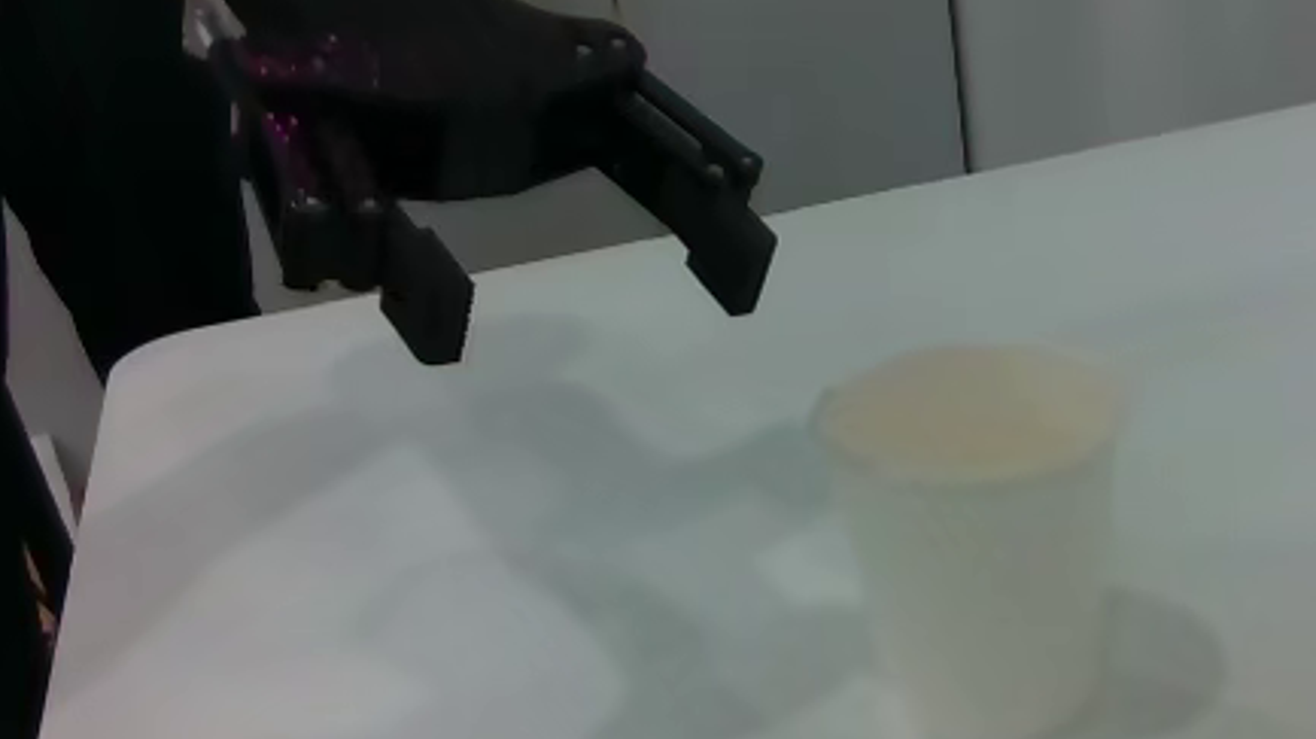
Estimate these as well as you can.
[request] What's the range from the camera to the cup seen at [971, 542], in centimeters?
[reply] 41.2 cm
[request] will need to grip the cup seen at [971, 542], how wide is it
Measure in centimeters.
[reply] 6.2 cm
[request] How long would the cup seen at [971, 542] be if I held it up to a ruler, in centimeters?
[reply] 10.0 cm
